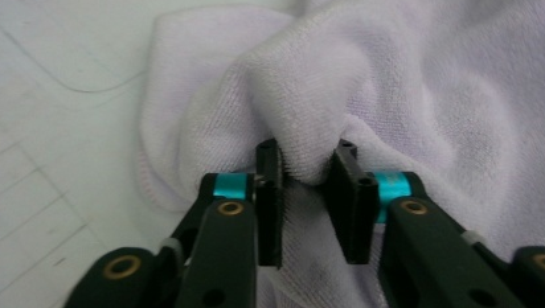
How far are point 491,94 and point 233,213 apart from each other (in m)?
0.18

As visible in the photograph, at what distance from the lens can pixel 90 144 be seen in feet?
0.48

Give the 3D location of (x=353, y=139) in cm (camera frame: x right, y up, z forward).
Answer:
(3.3, 0.6, 11.8)

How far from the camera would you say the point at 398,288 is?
6.7cm

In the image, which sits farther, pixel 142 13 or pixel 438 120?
pixel 142 13

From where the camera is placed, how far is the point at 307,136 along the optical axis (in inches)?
3.77

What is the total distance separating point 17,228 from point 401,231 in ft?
0.52

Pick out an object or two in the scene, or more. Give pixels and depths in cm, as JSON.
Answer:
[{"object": "towel", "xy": [390, 78], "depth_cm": 13.4}]

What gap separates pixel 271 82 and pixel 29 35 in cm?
17.0

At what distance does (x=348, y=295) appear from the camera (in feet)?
0.33

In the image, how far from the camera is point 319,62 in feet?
0.35

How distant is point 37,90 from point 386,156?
18.3cm

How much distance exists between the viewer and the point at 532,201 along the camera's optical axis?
0.479ft

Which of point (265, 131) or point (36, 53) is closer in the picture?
point (265, 131)

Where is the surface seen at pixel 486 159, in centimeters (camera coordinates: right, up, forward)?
(10.8, -0.3, 14.4)

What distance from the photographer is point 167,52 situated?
16.3 centimetres

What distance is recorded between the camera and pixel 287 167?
0.329 feet
